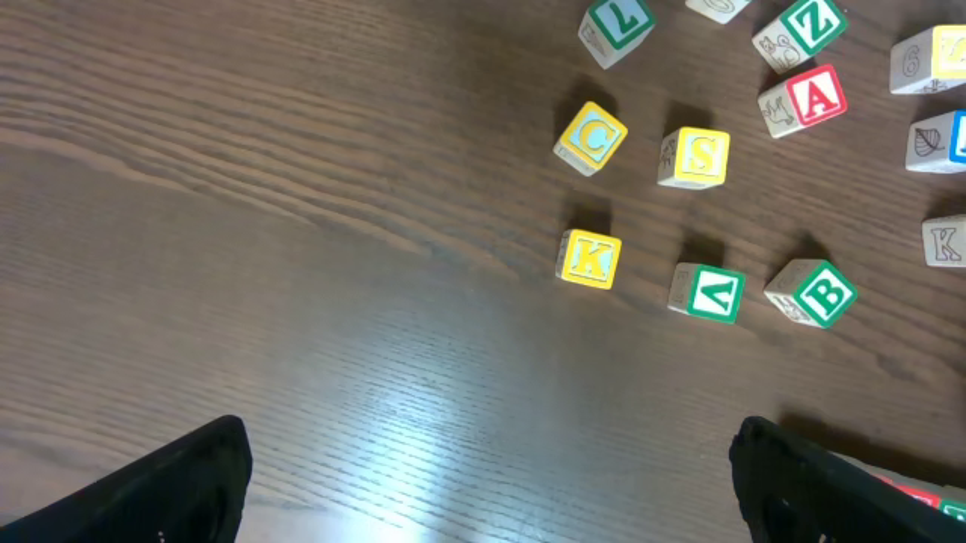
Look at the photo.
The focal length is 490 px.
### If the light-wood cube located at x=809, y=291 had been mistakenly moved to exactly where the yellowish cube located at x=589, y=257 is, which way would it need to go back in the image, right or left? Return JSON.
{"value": "right"}

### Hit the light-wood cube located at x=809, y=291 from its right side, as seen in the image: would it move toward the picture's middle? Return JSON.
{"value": "yes"}

